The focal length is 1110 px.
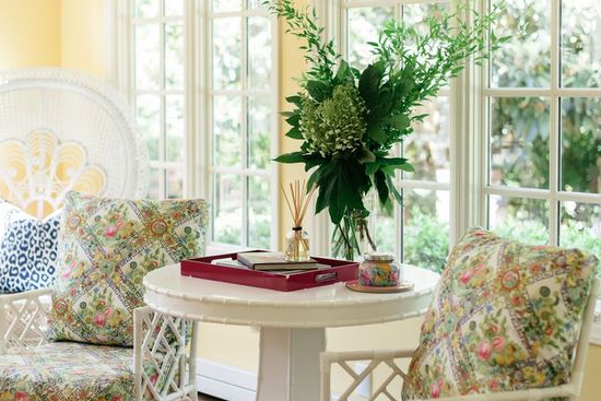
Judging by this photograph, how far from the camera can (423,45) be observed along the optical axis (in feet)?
11.7

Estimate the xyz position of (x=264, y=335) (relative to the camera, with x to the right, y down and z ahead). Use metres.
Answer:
(-0.11, 0.40, 3.30)

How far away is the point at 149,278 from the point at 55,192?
2.12m

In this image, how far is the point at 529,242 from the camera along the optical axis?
372 centimetres

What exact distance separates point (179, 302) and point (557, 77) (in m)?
1.49

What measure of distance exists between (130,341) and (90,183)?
1.77 metres

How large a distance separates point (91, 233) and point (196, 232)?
0.37 meters

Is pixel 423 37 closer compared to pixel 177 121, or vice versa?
pixel 423 37

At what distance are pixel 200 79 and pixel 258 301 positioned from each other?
2.22m

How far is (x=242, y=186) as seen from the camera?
189 inches

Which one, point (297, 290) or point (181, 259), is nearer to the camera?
point (297, 290)

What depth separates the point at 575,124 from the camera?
360 centimetres

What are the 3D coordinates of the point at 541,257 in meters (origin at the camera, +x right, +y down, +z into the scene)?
(0.57, 0.13, 2.64)

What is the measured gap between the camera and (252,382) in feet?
15.1

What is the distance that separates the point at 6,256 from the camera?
15.5 ft

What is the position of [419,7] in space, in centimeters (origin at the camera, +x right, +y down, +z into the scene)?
(43, -70, 405)

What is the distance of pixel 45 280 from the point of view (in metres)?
4.76

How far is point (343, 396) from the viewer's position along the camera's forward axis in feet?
9.69

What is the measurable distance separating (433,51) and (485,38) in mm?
251

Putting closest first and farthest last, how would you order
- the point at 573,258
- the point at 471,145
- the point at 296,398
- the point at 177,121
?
the point at 573,258, the point at 296,398, the point at 471,145, the point at 177,121

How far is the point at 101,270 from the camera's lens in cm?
373

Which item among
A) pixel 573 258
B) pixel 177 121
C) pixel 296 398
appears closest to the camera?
pixel 573 258

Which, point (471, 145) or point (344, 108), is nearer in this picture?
point (344, 108)
